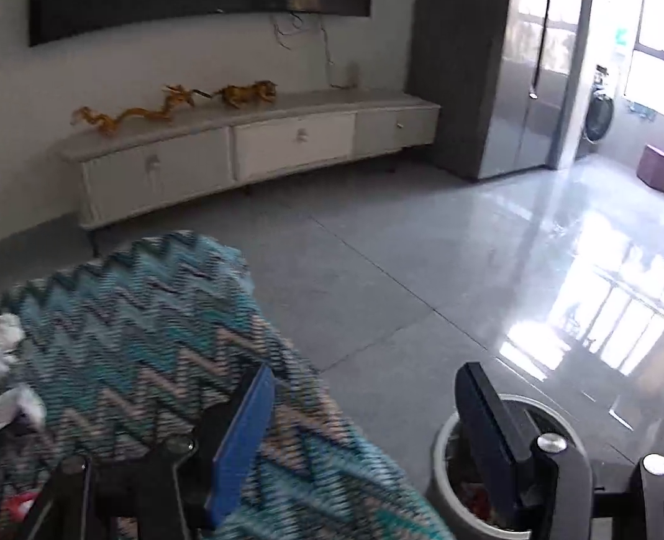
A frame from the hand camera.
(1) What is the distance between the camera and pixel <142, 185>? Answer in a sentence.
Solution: Pixel <142, 185> sits 126.8 centimetres from the camera.
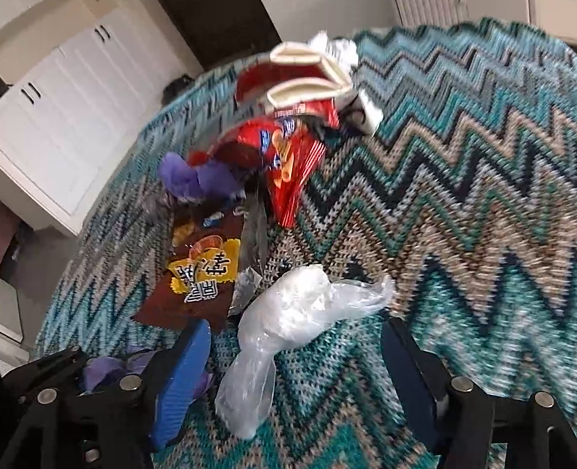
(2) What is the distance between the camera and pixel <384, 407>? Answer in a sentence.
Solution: Pixel <384, 407> sits 11.8 centimetres from the camera.
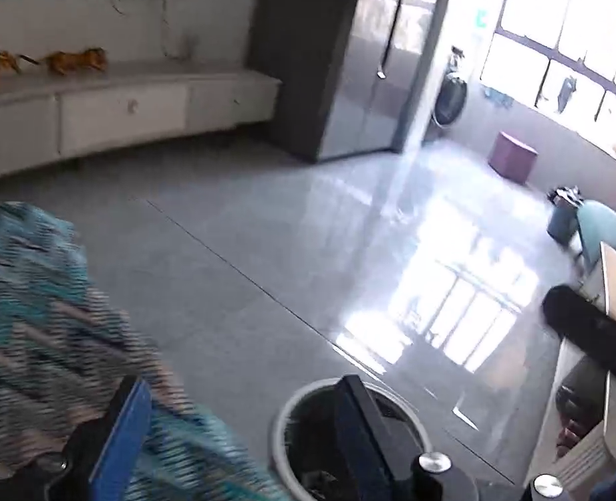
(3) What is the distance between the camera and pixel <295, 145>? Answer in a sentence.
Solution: Pixel <295, 145> sits 219.0 centimetres from the camera.
